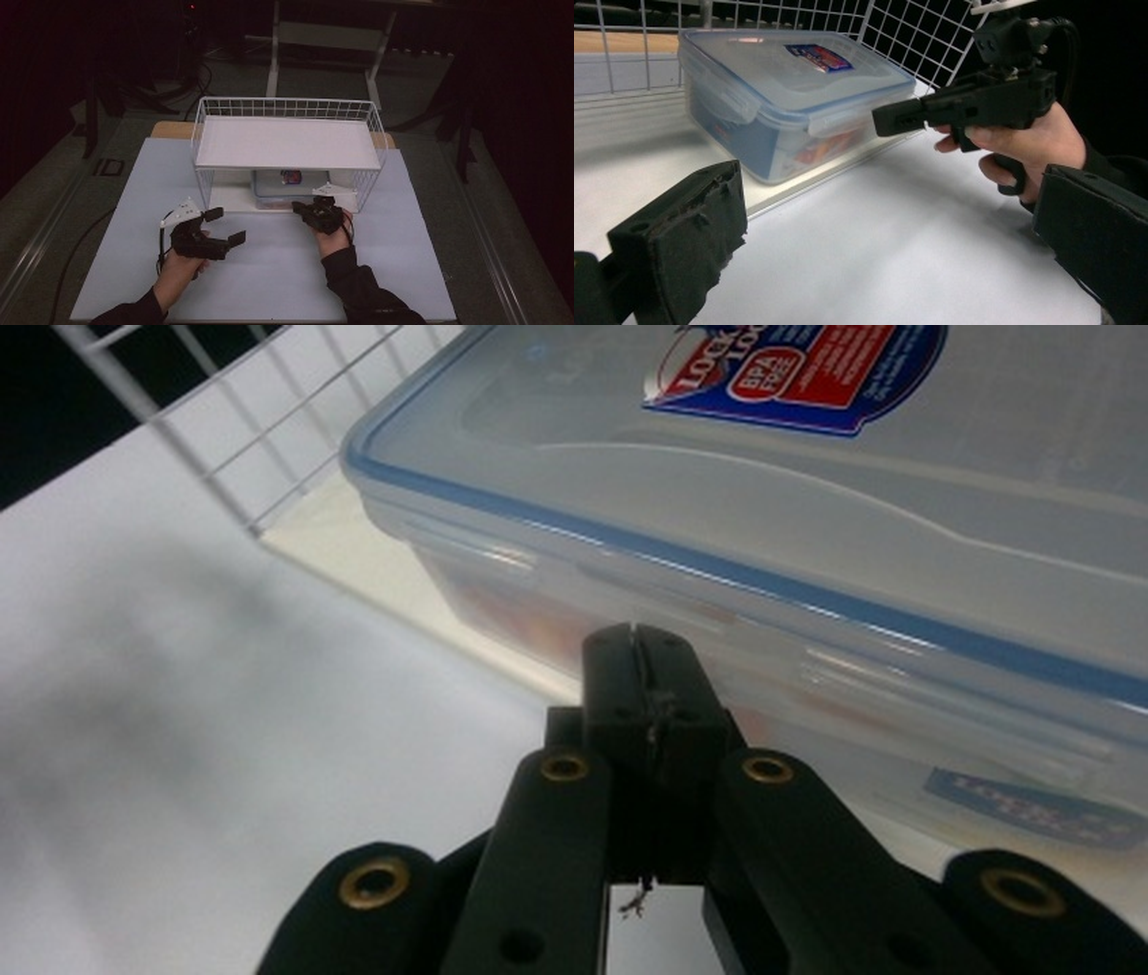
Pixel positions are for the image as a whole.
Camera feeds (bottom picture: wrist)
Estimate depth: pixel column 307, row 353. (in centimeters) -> 40.2 centimeters.
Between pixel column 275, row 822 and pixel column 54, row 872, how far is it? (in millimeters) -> 76 millimeters.
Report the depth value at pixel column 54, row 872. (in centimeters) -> 18.8 centimeters.
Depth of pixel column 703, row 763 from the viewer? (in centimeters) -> 7.7 centimeters.
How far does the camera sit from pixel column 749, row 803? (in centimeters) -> 6.5 centimeters.
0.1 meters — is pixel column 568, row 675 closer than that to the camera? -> No.
